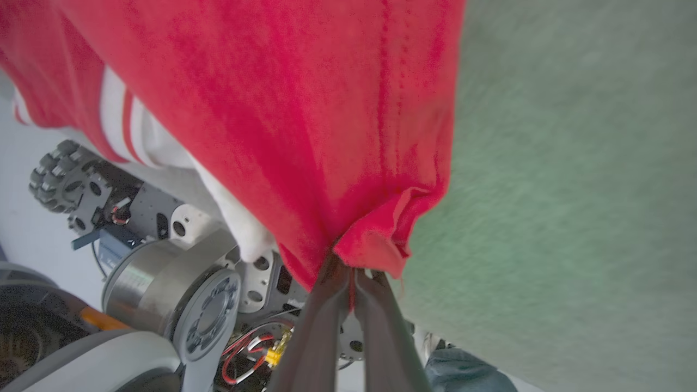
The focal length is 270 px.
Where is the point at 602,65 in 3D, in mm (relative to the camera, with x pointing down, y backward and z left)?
(-31, -62, -61)

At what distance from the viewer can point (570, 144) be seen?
0.071 m

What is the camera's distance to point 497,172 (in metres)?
0.083

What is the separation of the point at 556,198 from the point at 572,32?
46mm

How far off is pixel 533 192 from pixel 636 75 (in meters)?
0.037

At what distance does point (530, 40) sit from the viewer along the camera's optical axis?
0.207 ft

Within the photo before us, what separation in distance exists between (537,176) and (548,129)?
1.5 centimetres

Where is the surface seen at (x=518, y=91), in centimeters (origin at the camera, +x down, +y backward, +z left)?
(-2.7, -6.9, -4.4)

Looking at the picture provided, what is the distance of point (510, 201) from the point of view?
8.8 centimetres

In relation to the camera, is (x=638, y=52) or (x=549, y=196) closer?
(x=638, y=52)

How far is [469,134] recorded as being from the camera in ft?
0.259

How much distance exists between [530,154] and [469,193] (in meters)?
0.021

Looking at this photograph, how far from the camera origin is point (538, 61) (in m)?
0.065

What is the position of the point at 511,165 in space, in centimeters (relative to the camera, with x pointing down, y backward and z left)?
(-0.9, -8.0, -4.9)

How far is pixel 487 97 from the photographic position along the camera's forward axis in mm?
72

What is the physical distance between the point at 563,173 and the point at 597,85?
0.080ft

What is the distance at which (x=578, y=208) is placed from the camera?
0.081 meters

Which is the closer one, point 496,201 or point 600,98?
point 600,98

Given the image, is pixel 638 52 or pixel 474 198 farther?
pixel 474 198

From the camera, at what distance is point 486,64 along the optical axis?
6.8cm
